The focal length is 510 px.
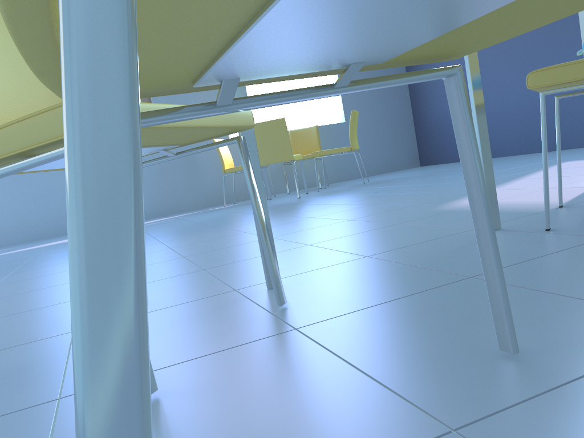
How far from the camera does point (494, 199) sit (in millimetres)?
1333

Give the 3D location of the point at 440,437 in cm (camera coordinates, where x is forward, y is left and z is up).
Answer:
(45, -13, -19)

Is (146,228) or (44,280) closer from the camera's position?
(44,280)

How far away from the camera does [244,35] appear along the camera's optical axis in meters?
0.27

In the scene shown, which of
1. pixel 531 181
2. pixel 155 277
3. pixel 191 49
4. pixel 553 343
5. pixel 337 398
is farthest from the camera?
pixel 531 181

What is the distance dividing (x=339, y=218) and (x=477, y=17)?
1.95 m

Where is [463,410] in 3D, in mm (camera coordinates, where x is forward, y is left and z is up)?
(479, -162, -181)

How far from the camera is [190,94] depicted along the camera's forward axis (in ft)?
18.1

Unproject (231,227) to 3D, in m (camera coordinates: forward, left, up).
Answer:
(2.78, 0.33, -0.05)

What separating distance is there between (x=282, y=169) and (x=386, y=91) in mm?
1726

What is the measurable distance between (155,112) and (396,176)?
4.91 metres

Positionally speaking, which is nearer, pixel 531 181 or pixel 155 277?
pixel 155 277

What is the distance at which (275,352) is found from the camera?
721 millimetres

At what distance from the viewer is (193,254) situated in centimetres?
193

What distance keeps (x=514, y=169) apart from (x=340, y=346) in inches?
120

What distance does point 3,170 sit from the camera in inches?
27.0

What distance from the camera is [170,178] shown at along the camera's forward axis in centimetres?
548

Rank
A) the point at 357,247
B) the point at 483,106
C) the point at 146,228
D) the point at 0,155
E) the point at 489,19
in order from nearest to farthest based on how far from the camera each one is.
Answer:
the point at 489,19 < the point at 0,155 < the point at 483,106 < the point at 357,247 < the point at 146,228

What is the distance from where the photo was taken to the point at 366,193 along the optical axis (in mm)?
3559

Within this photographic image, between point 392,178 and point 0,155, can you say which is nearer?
point 0,155

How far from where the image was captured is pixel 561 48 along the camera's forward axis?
4.38m

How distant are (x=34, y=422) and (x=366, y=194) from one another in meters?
2.97

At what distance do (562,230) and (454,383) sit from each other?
2.71ft
